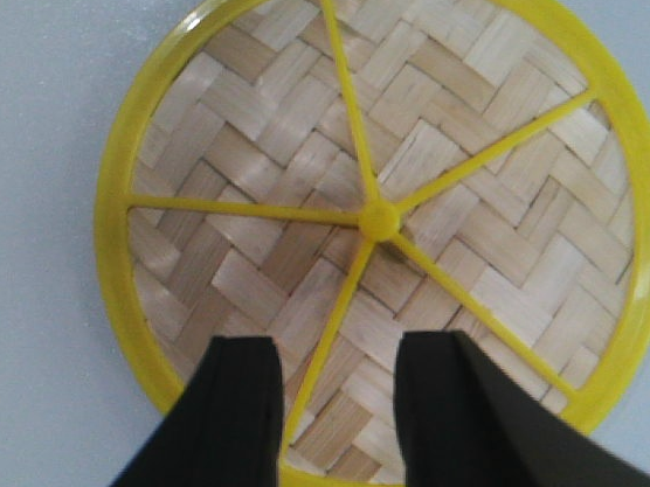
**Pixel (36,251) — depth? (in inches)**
9.7in

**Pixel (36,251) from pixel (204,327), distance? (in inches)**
3.4in

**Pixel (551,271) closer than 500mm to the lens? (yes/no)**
Yes

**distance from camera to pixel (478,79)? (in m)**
0.211m

